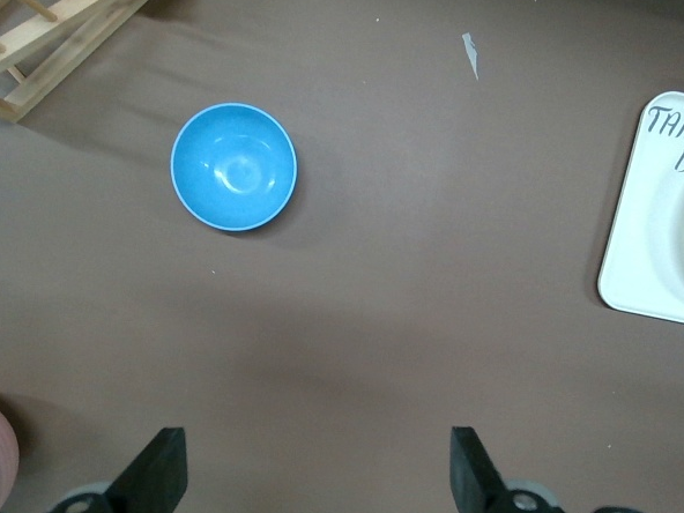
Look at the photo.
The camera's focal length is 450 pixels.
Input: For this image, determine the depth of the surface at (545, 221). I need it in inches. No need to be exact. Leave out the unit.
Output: 21
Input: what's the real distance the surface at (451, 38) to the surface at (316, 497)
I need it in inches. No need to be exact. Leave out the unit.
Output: 23
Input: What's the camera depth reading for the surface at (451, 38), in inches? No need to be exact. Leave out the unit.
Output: 21
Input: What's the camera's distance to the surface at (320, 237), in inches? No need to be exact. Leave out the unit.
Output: 21
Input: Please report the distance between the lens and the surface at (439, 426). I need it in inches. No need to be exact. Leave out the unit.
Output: 22
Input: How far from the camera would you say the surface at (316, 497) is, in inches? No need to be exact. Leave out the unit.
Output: 22
